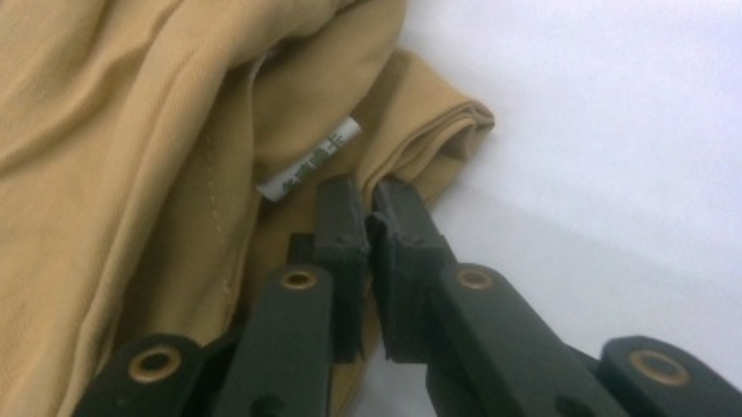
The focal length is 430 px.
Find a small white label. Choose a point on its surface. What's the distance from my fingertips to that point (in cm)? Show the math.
Where the fingertips would meet: at (357, 204), depth ~ 11.2 cm
Small white label: at (307, 172), depth ~ 9.9 cm
Forward = object depth - fingertip depth = 9.9 - 11.2 = -1.3 cm
Right of the fingertips ~ -1.3 cm
Down from the fingertips ~ -0.8 cm
Straight-line distance = sqrt(forward**2 + right**2 + down**2) = sqrt((-1.3)**2 + (-1.3)**2 + (-0.8)**2) = 2.0 cm
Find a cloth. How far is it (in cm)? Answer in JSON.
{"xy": [84, 170], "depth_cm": 9.7}
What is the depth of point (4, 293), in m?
0.091
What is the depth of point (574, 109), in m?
0.119
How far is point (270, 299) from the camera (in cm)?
6.3
